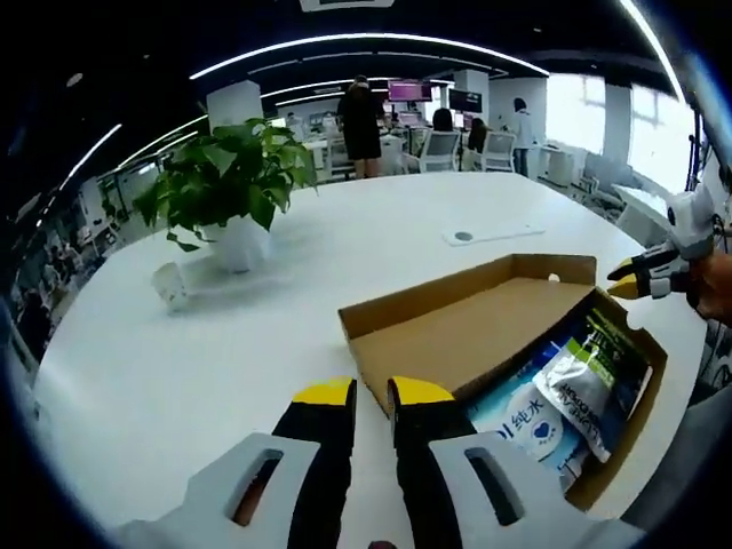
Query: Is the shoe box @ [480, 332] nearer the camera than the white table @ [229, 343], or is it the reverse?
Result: The shoe box.
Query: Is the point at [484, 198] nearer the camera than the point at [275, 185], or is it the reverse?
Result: The point at [275, 185].
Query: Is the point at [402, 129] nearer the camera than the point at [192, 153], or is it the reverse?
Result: The point at [192, 153].
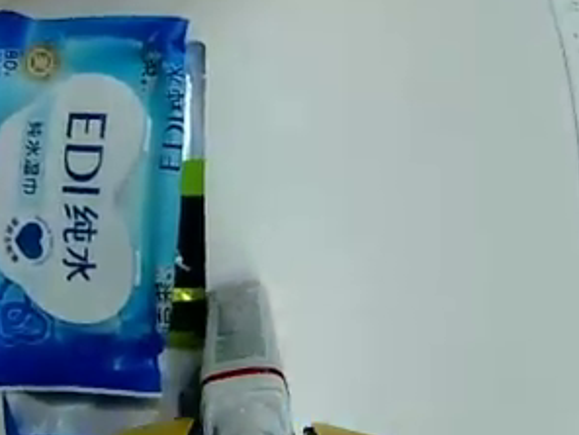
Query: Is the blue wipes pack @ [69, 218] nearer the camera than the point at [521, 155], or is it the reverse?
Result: The blue wipes pack @ [69, 218].
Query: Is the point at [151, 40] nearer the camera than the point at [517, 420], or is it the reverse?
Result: The point at [151, 40].
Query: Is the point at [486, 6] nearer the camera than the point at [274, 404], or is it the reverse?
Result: The point at [274, 404].
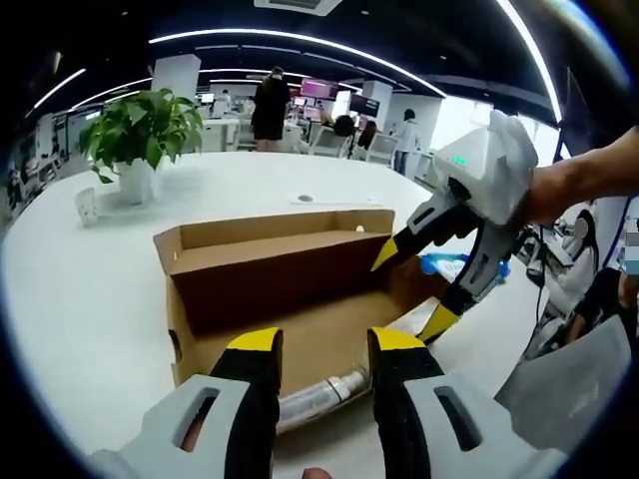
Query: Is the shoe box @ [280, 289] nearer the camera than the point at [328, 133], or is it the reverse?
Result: The shoe box @ [280, 289].
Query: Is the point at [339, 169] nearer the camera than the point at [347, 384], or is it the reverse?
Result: The point at [347, 384].
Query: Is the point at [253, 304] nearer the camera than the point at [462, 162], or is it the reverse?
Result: The point at [462, 162].
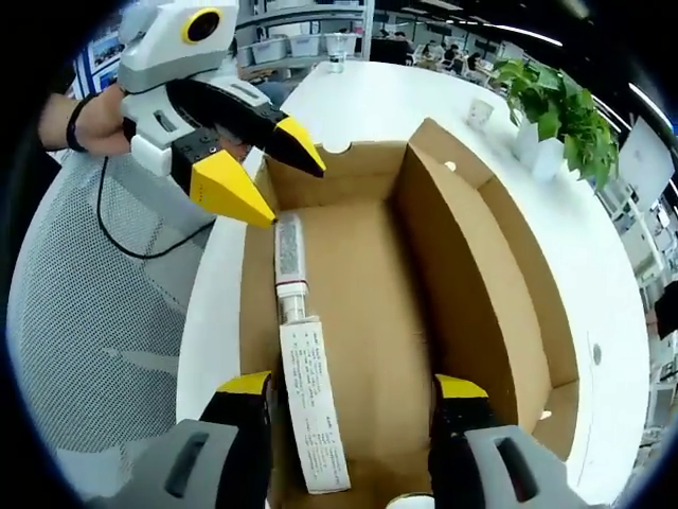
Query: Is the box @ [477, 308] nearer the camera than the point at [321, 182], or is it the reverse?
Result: The box @ [477, 308].
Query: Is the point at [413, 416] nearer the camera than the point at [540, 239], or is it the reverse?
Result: The point at [413, 416].
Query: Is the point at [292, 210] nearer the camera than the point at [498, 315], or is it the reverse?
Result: The point at [498, 315].
